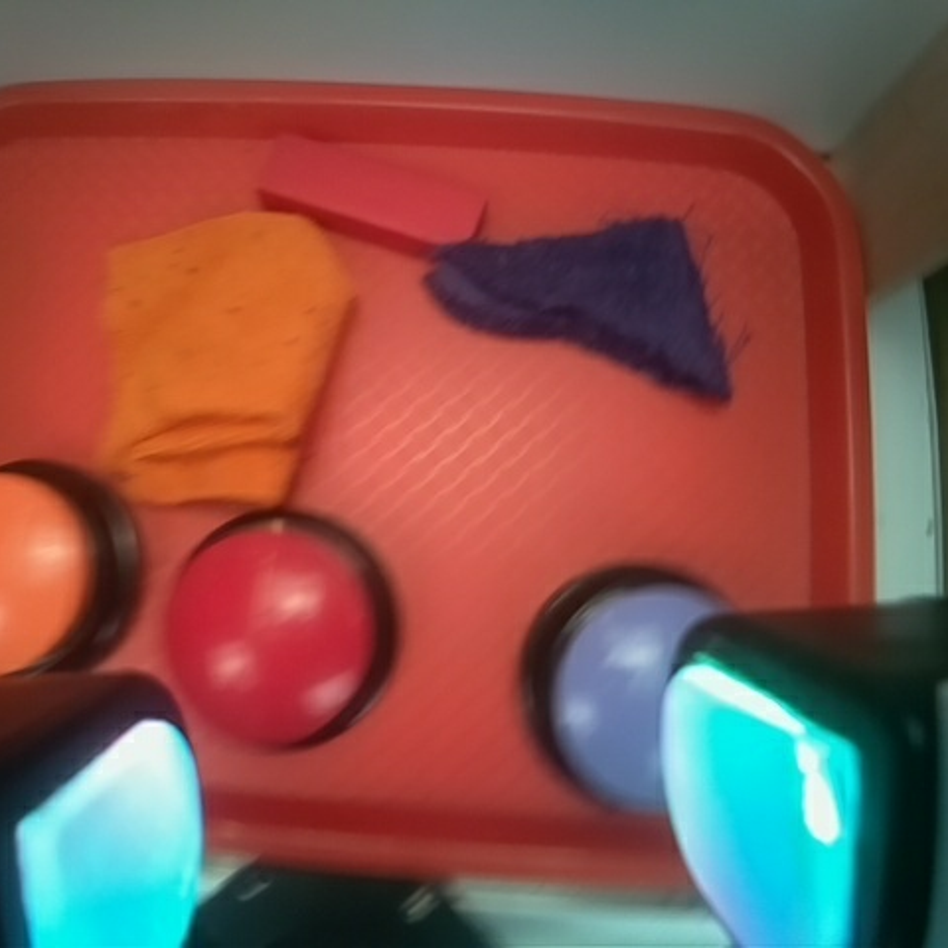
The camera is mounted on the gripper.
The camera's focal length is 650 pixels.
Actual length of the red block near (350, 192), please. 9.0 cm
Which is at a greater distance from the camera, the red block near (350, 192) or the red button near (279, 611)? the red block
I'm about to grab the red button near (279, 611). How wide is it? 7.8 cm
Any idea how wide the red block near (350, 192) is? 3.2 cm
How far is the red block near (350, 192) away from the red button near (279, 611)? 16.5 cm
